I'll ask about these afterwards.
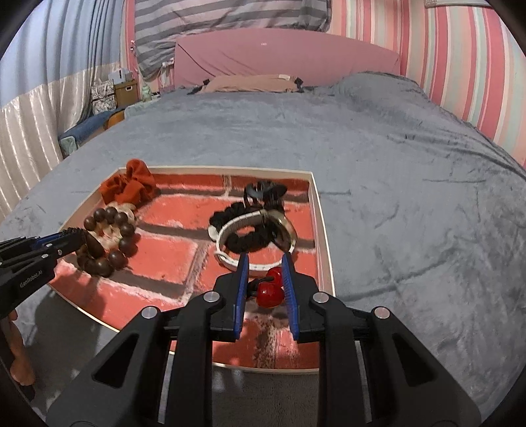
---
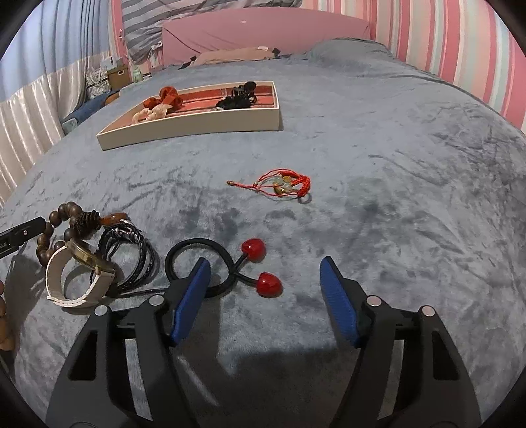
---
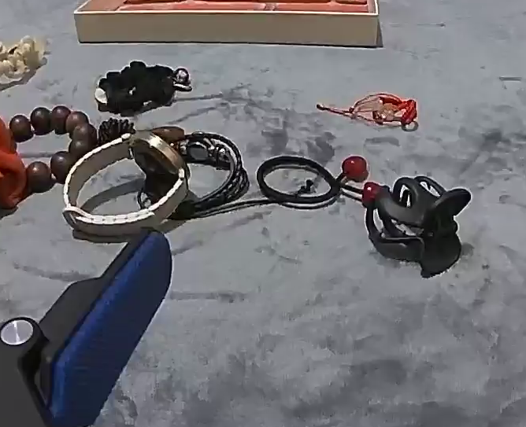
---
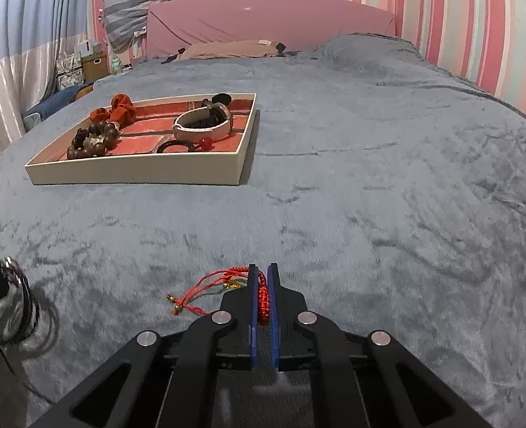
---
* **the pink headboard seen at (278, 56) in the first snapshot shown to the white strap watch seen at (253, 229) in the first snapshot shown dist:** 1.63m.
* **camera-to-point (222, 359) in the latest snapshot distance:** 0.06m.
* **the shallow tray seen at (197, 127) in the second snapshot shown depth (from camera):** 0.27m.
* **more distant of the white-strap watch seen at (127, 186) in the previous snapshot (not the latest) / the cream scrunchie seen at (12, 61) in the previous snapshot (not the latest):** The cream scrunchie.
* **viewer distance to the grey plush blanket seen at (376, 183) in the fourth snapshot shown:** 0.23m.
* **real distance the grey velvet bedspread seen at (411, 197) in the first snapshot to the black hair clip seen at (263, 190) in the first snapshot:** 0.26m.
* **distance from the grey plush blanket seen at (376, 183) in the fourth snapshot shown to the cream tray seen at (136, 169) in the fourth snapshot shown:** 0.24m.
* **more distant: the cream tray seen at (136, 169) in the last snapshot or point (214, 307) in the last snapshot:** The cream tray seen at (136, 169) in the last snapshot.
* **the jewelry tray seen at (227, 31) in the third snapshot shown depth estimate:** 0.46m.
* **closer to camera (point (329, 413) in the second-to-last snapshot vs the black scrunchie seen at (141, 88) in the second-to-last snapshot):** Point (329, 413) in the second-to-last snapshot.
